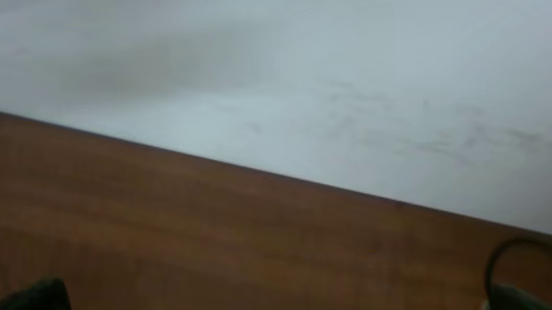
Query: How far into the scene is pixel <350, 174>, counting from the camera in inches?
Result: 21.8 inches
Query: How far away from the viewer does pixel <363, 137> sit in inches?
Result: 18.8 inches
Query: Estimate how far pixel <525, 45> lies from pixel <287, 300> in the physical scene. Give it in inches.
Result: 14.3 inches
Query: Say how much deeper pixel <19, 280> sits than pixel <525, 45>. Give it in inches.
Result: 6.4 inches
